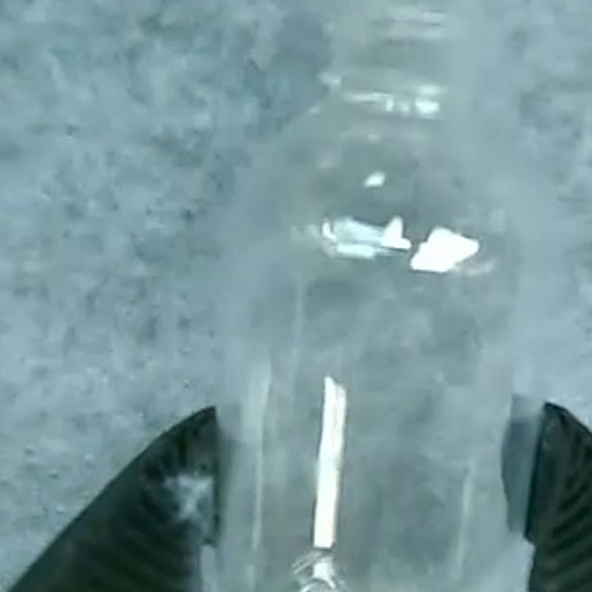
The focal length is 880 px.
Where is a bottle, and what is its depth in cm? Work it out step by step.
Location: (370, 579)
Edges: (225, 356), (510, 356)
Apparent span = 510 - 225 = 285 px
Physical span ≈ 4.2 cm
Distance from the camera = focal length * physical span / apparent span = 880 * 4.2 / 285 = 13.0 cm
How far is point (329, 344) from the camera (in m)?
0.12
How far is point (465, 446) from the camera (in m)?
0.13
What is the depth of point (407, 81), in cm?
11.7
